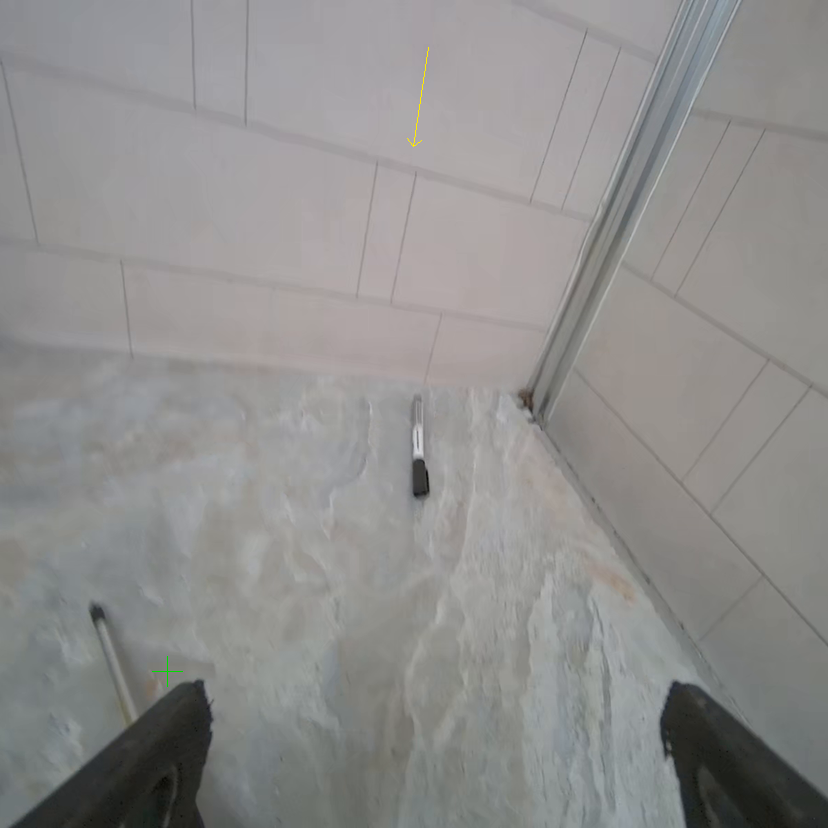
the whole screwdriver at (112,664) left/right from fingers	159 mm to the left.
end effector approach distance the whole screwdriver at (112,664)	98 mm.
